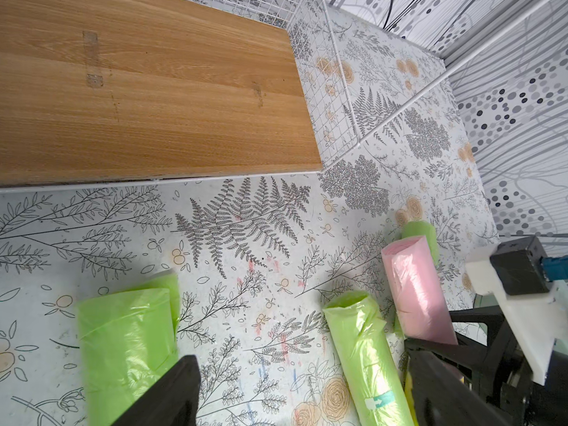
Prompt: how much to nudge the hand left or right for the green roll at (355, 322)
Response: 5.4 centimetres to the right.

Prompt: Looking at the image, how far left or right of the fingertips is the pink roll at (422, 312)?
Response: 12.1 centimetres to the right.

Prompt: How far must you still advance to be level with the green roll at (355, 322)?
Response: 12.7 centimetres.

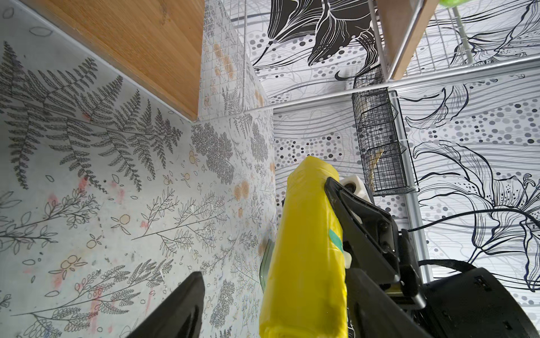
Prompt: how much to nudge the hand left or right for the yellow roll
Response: 1.5 centimetres to the right.

